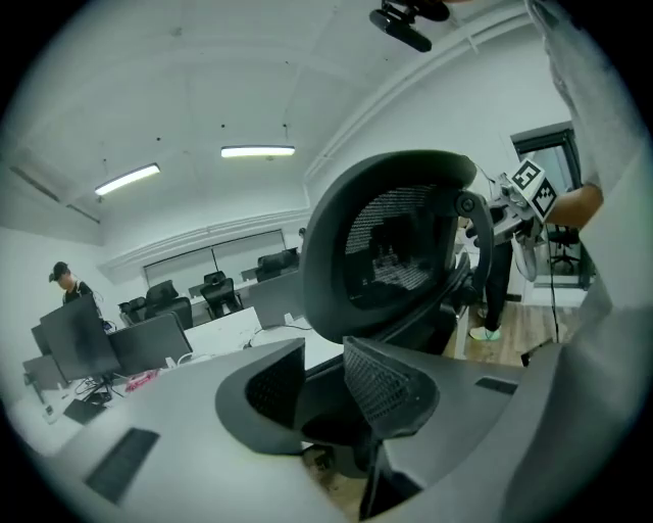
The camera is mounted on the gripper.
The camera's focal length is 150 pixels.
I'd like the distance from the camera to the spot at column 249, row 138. The depth is 2.26 m.
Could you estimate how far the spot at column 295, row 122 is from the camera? The depth is 2.22 m.
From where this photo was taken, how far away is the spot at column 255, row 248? 3.76 m, roughly.
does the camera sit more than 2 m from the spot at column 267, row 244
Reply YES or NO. YES
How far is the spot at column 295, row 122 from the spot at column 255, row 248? About 2.98 m apart.
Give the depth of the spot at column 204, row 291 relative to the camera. It's roughly 1.97 m from the lens.
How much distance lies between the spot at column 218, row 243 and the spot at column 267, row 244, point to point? Somewhere around 1.23 m.
